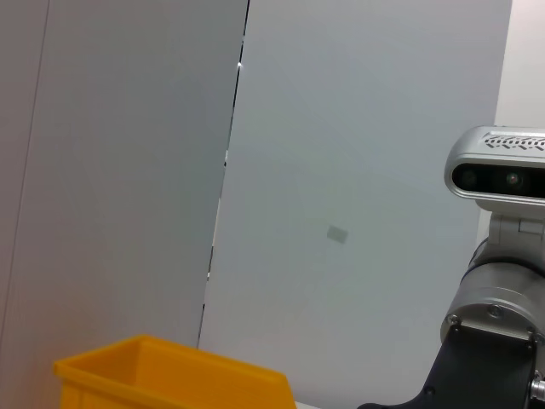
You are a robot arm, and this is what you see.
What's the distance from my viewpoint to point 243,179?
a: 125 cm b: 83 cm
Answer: b: 83 cm
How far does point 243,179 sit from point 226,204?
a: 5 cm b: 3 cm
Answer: a: 5 cm
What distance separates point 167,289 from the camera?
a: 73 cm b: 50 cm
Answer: a: 73 cm
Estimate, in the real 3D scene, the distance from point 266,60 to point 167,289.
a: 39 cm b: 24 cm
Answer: a: 39 cm
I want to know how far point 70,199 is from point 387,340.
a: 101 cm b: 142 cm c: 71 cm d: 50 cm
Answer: d: 50 cm
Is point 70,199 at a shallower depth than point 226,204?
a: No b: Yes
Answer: b: Yes
